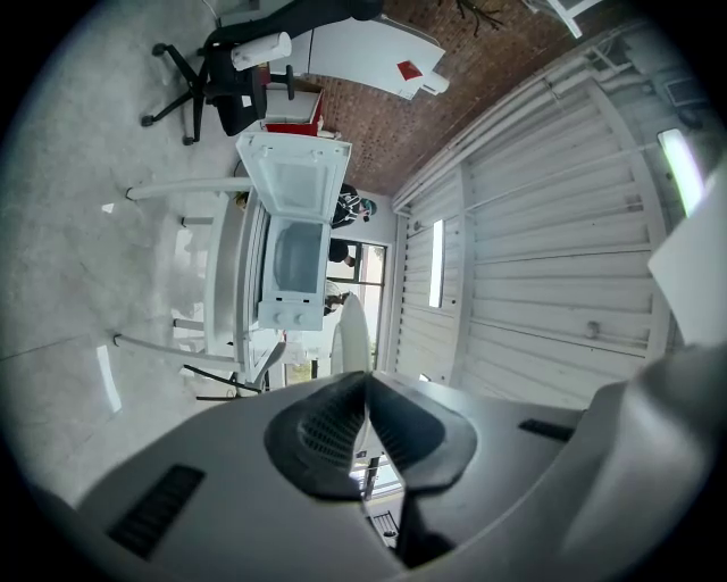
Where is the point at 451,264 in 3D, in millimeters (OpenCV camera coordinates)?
(1220, -335, 2273)

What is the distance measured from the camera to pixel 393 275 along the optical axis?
351.8cm

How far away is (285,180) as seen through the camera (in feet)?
1.199

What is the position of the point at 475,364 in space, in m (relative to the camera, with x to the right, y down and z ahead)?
(1.307, 0.913, 1.737)

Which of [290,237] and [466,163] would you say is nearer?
[290,237]

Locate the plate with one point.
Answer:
(353,332)

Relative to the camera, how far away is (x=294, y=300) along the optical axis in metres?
0.580

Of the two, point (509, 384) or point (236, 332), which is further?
point (509, 384)

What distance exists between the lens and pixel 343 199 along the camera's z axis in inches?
64.59

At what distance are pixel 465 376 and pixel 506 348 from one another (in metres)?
0.691

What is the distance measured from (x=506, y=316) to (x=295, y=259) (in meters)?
1.938

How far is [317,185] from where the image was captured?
39.0 cm

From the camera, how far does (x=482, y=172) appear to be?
1.691 metres

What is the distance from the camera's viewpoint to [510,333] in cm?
138.1

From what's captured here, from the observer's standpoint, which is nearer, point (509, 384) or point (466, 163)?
point (509, 384)

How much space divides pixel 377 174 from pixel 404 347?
10.906 feet

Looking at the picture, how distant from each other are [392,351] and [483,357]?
209.1 centimetres

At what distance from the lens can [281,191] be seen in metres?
0.411
